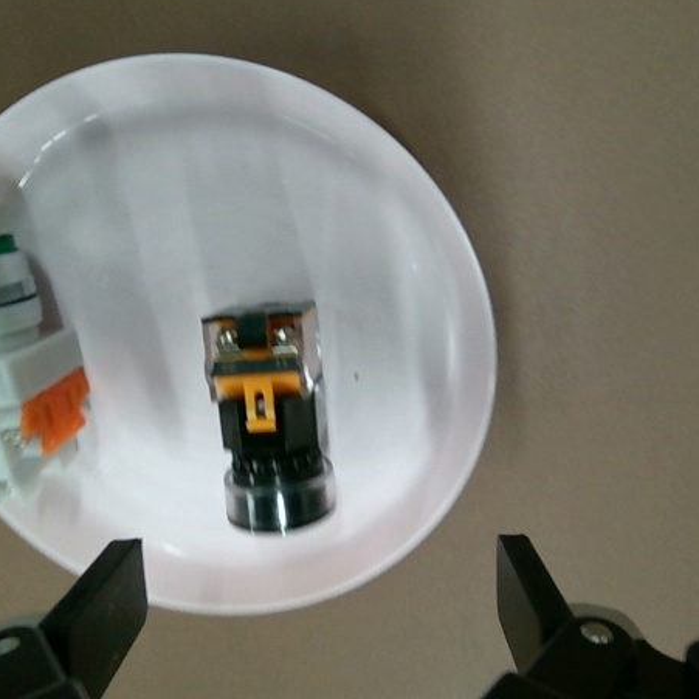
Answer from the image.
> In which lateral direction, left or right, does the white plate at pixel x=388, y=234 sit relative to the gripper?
right
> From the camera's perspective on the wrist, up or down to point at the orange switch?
up
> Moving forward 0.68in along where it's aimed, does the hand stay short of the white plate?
Yes.
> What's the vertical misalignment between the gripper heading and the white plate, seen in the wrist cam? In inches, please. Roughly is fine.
up by 3
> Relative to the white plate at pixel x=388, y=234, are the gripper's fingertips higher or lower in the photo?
Lower.
